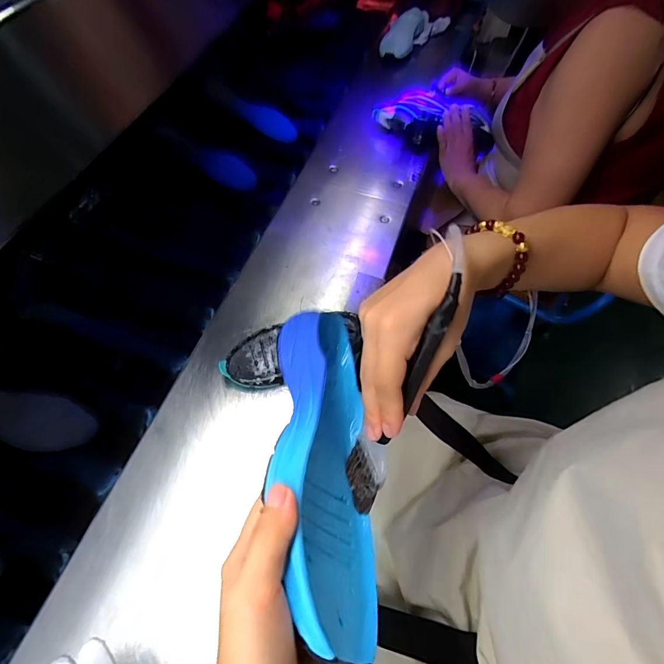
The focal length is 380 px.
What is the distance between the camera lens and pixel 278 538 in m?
0.181

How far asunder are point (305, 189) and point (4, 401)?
0.615m

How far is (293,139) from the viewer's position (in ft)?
3.075

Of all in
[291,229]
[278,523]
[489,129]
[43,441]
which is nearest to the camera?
[278,523]

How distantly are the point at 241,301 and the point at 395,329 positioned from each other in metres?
0.437

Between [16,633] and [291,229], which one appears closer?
[16,633]

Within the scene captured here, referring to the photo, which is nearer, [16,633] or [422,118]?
[16,633]

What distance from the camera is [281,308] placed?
24.48 inches

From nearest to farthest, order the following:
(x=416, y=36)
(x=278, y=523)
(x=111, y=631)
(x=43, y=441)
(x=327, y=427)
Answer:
(x=278, y=523)
(x=327, y=427)
(x=111, y=631)
(x=43, y=441)
(x=416, y=36)

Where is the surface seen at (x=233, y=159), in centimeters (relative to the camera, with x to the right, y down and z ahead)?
(-21.7, -37.8, 82.8)

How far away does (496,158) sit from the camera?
0.808 m

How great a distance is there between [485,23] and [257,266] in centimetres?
127.2

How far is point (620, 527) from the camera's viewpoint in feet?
0.634

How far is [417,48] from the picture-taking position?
114.6cm

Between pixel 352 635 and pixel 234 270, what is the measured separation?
0.621m

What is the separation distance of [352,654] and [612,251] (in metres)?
0.336

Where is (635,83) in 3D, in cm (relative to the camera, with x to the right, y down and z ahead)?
(40.6, -33.3, 50.6)

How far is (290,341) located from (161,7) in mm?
813

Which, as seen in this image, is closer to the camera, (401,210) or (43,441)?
(43,441)

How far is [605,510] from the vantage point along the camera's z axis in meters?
0.203

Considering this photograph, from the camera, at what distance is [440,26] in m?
1.224

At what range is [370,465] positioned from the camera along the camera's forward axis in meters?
0.275

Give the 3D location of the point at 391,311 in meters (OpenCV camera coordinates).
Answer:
(0.037, -0.013, 0.235)
